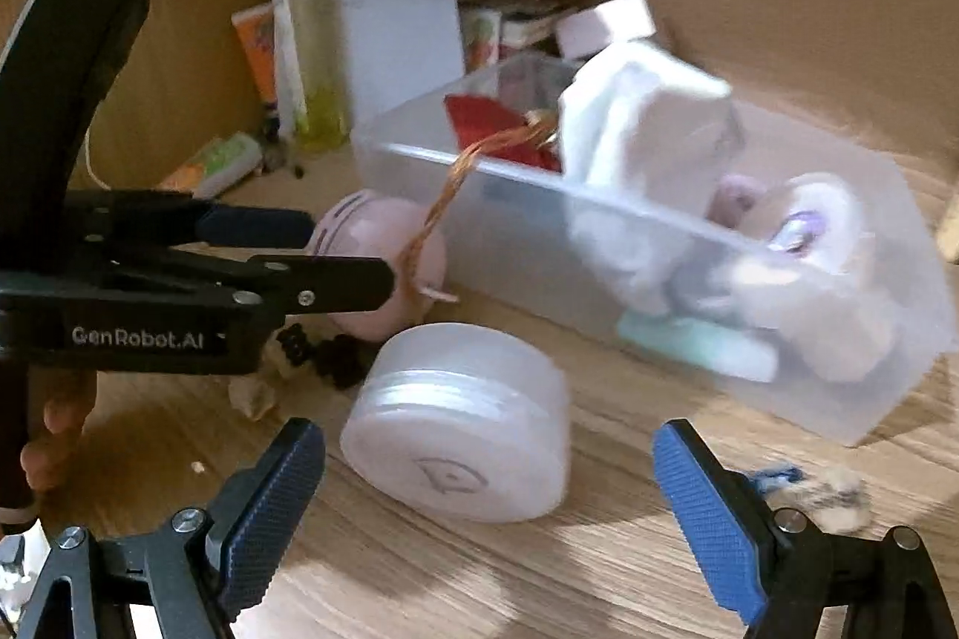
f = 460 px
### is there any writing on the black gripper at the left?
yes, it has white lettering that says genrobot.ai.

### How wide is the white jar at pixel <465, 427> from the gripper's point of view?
5.9 cm

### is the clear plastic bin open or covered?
it's open at the top, with things sticking out of it.

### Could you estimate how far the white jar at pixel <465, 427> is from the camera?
10.6 cm

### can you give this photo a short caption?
robot grippers reach toward a round lidded container on a cluttered wooden surface.

